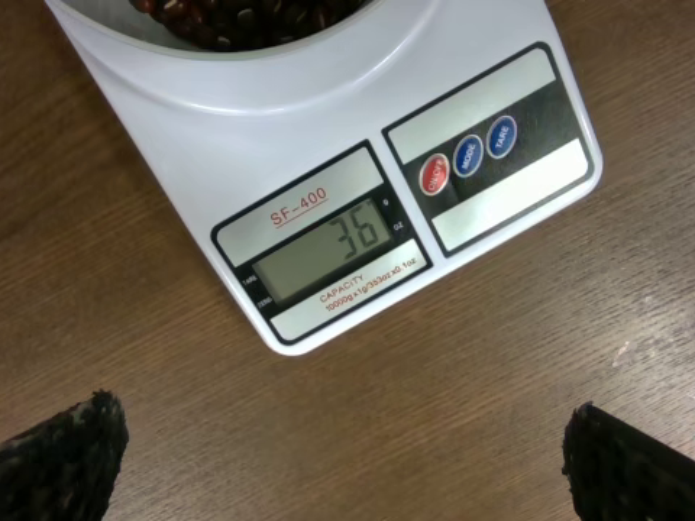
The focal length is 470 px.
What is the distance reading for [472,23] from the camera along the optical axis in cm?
16.5

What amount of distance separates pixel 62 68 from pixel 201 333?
0.391ft

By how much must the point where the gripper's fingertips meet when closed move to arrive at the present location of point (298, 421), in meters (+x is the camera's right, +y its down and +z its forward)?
(-0.022, 0.039, 0.116)

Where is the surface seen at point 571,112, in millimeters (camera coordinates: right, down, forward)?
(85, -56, 175)

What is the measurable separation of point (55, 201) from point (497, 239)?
18.0 cm

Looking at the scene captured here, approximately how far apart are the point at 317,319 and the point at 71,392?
115 mm

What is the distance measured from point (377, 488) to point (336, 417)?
0.133 feet

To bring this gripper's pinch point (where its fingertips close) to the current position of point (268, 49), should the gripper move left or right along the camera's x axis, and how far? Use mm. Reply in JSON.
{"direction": "left", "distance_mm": 24}

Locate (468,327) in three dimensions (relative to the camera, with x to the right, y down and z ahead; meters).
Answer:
(0.054, 0.030, 0.208)

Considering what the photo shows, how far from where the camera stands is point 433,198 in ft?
0.59

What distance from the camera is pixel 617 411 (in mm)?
217

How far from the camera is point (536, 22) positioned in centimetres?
16.7

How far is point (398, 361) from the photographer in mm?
209

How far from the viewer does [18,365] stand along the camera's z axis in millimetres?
202

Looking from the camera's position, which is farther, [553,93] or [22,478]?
[553,93]

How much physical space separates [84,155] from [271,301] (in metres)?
0.10

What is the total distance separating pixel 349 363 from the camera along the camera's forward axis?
20.8 centimetres

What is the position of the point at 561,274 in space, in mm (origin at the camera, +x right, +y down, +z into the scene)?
(94, 6, 205)

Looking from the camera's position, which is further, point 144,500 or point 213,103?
point 144,500

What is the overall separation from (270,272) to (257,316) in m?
0.02

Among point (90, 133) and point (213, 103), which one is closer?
point (213, 103)

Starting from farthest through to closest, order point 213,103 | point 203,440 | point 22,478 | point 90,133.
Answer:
point 203,440
point 90,133
point 213,103
point 22,478

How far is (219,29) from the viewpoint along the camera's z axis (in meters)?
0.14

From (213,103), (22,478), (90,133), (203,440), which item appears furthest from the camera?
(203,440)

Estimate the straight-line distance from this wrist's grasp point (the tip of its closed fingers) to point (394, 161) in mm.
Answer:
108

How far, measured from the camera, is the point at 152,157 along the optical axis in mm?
166

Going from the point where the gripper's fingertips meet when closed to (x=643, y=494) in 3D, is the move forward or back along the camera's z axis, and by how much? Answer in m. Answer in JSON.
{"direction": "back", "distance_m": 0.021}
